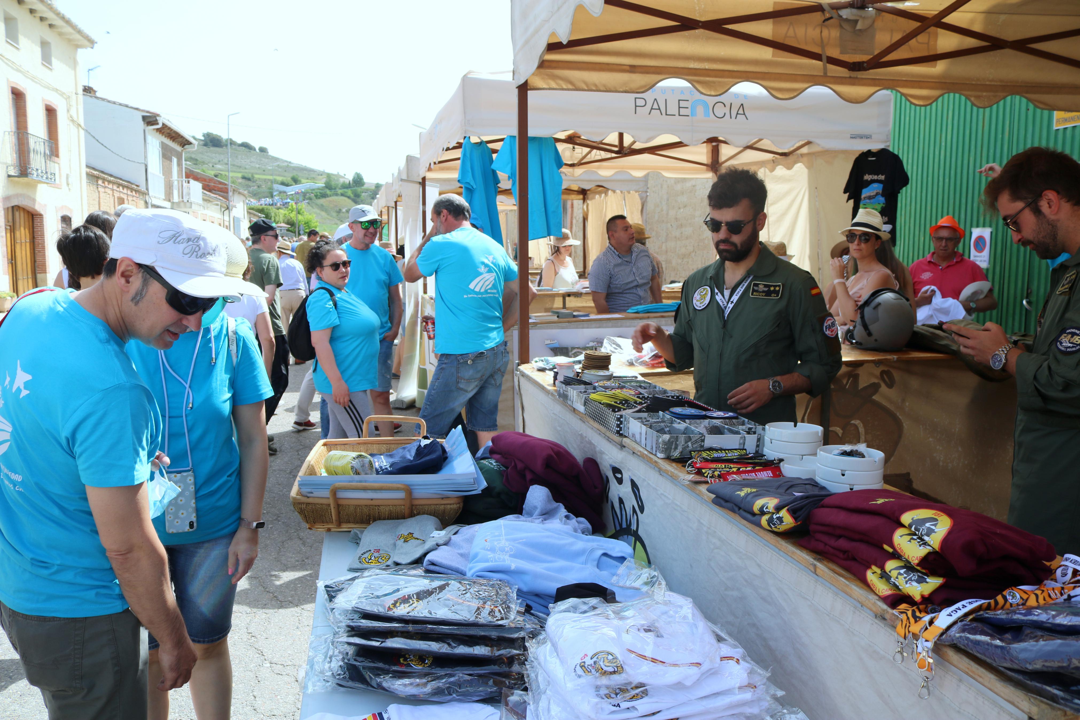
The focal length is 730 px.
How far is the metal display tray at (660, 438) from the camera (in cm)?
219.9
